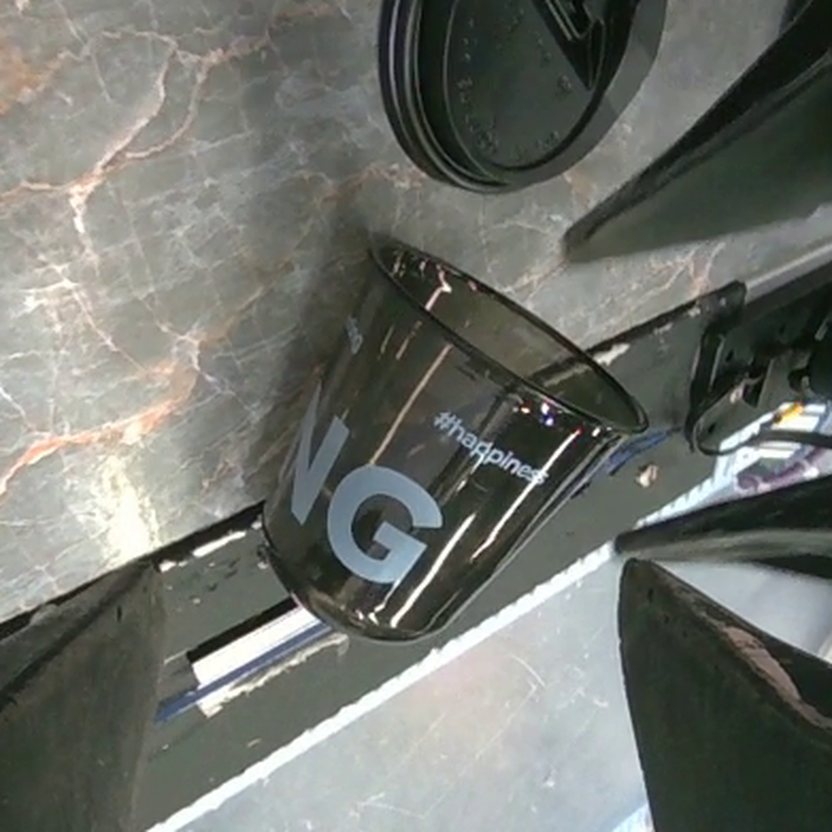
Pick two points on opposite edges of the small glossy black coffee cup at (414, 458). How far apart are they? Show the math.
Physical size: about 6.9 cm
Opposite edges: (311, 398), (535, 529)
Size in pixels = sqrt((535 - 311)^2 + (529 - 398)^2) = 259 px
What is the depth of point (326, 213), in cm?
24.7
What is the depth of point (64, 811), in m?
0.104
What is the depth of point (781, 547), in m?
0.196
